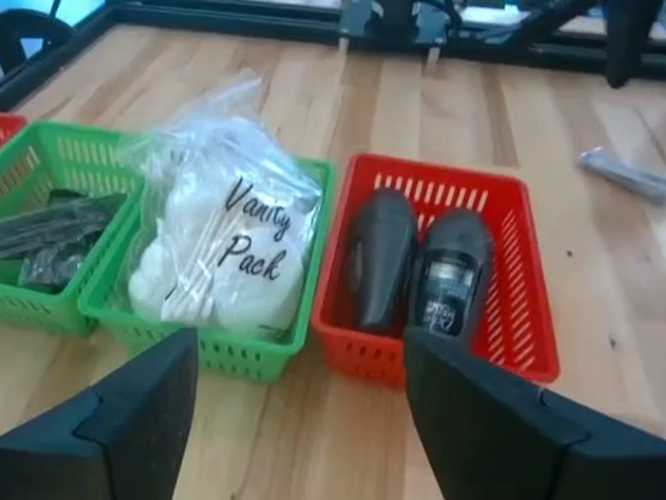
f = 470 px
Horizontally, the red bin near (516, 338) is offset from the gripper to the right.
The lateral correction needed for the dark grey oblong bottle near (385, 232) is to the right.
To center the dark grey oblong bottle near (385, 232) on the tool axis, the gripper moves 6.2cm right and 2.4cm down.
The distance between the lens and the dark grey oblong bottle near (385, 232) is 28.4cm.
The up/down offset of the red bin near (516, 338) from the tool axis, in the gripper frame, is 6.4cm down.
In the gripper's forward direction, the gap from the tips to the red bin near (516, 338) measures 11.8cm.
